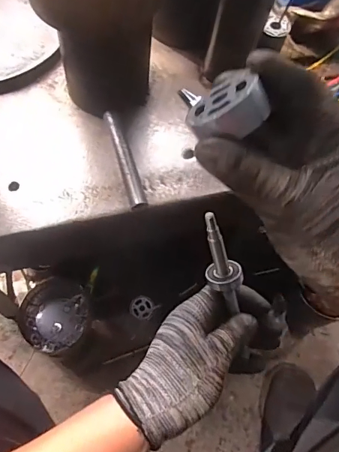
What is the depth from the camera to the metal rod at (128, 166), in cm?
51.5
